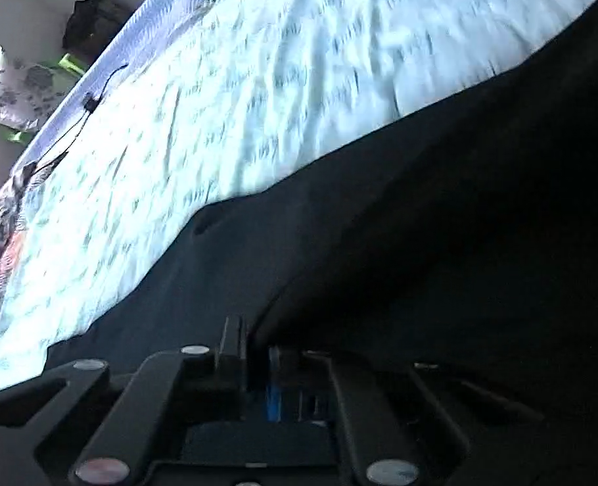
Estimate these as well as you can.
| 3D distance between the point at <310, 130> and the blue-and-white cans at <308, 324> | Not in view |
| spatial distance the point at <8, 80> to the sheet at <312, 55> | 245.5 cm |
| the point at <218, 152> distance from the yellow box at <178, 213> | Not found |
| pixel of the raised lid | No raised lid in view |
